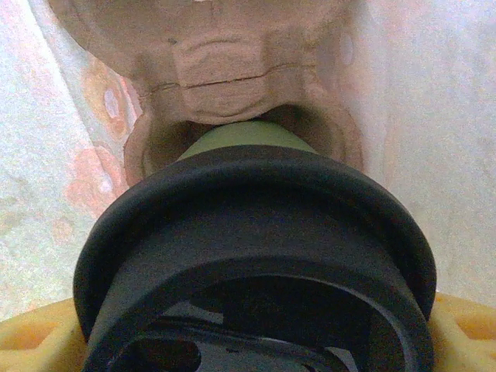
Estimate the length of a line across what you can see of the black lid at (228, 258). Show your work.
True size: about 7.9 cm
Opposite edges: (79, 258), (433, 258)
Size in pixels = 433 - 79 = 354 px
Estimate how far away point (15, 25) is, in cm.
14.1
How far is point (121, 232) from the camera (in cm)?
6.4
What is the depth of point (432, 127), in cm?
17.0
